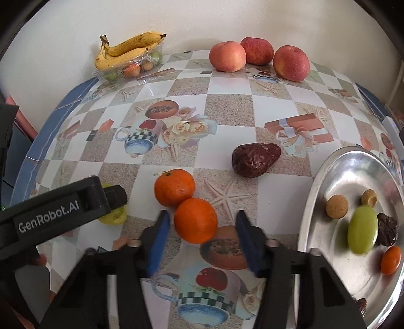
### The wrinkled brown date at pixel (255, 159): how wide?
3.1cm

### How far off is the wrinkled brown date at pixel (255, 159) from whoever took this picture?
12.8cm

